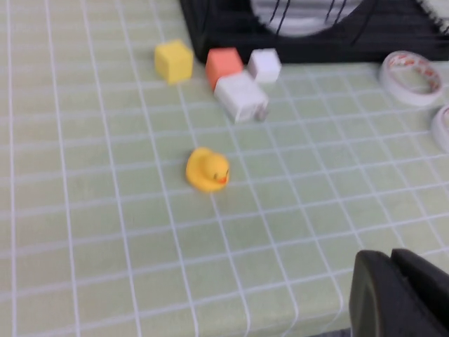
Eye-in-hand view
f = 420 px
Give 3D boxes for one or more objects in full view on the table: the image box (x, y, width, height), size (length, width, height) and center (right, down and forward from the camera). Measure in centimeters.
- yellow rubber duck: [186, 147, 43, 45]; [5.2, 3.4, 4.0]; [-2.1, 0.4, 44.5] cm
- white cube: [214, 71, 55, 51]; [6.1, 4.6, 2.8]; [2.1, -8.4, 52.7] cm

